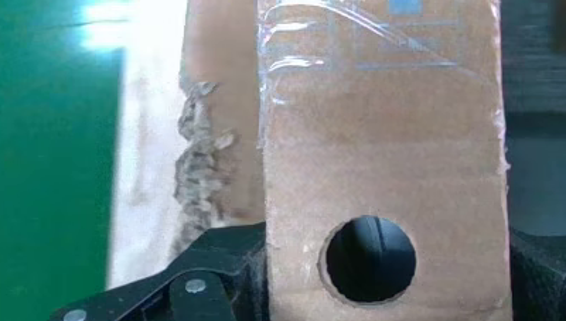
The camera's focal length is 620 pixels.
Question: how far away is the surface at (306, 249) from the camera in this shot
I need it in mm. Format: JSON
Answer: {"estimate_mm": 136}

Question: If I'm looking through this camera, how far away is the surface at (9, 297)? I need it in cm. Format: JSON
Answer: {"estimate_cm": 112.0}

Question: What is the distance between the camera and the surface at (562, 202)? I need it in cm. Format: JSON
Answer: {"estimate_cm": 46.3}

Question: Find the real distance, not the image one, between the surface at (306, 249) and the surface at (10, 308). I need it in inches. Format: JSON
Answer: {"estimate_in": 44.3}

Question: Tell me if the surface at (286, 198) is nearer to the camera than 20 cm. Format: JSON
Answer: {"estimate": true}

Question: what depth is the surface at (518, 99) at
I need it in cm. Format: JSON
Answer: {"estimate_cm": 38.5}

